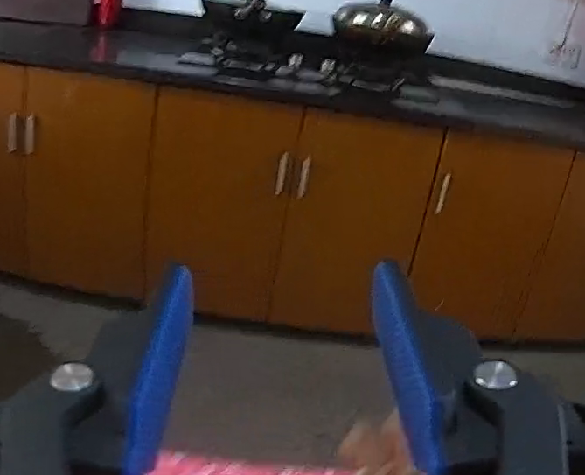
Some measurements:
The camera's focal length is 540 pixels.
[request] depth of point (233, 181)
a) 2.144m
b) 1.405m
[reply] b
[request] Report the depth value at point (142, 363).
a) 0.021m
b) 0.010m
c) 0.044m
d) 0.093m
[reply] d
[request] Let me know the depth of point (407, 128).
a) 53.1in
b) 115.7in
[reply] a
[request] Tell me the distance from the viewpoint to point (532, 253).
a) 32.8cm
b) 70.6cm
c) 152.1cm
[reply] c
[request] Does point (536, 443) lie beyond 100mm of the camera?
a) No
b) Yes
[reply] a
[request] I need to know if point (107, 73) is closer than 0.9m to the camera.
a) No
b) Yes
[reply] a
